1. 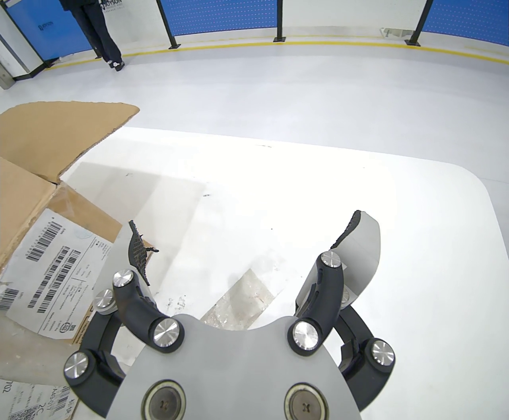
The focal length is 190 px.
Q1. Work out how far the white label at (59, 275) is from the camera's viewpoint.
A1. approx. 0.165 m

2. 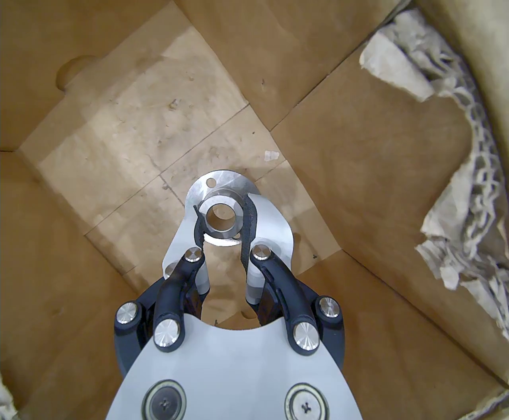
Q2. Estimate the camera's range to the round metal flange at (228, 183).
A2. approx. 0.126 m

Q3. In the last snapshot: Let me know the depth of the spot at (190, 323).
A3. approx. 0.063 m

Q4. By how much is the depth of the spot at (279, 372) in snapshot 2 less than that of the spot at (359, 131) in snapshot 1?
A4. 1.148 m

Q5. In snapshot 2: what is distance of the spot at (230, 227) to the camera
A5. approx. 0.128 m

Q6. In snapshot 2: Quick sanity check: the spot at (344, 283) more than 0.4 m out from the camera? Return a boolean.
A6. false

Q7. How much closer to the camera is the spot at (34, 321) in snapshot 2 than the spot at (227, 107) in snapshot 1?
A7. 1.397 m

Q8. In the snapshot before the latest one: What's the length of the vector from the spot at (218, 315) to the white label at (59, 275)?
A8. approx. 0.162 m

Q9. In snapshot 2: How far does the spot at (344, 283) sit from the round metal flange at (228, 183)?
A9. approx. 0.147 m

